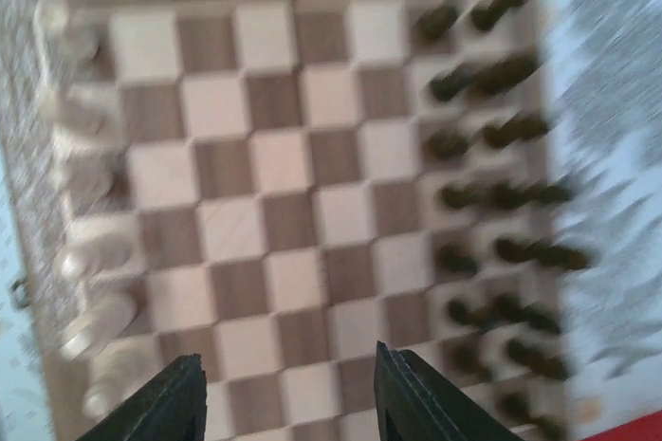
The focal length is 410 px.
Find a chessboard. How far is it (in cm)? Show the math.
Location: (287, 223)
Opposite edges: (66, 233), (548, 215)
Apparent size = √((548 - 66)² + (233 - 215)²) = 482 px
Real size ≈ 26.2 cm
Depth = focal length · real size / apparent size = 410 · 26.2 / 482 = 22.3 cm
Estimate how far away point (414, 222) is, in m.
0.220
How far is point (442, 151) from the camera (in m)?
0.219
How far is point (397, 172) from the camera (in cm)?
21.7
